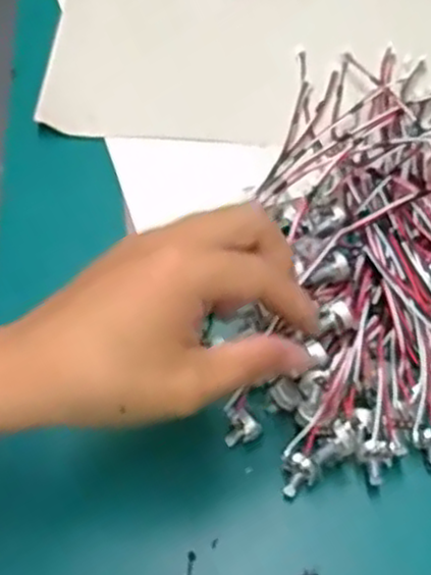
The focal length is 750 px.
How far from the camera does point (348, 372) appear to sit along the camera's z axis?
0.364 metres

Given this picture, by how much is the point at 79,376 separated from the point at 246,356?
6.6 centimetres

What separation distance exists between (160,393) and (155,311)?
0.031 metres

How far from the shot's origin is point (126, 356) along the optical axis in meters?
0.279

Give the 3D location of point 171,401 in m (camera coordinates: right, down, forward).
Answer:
(-0.016, 0.044, 0.283)

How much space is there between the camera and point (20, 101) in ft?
1.658

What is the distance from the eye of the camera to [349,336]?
1.217ft

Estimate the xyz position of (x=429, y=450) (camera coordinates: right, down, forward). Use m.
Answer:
(0.106, 0.081, 0.364)

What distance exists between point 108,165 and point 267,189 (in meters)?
0.112

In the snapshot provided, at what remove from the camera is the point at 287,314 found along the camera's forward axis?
316 millimetres

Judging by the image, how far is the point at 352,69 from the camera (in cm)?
50.2

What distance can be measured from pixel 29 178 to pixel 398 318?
25.5cm

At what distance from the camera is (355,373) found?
1.193 ft

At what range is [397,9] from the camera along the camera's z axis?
1.740ft

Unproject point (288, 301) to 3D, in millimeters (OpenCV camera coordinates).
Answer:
(31, 7, 316)

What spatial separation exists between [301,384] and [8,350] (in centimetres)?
15.0

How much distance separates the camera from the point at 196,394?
286mm
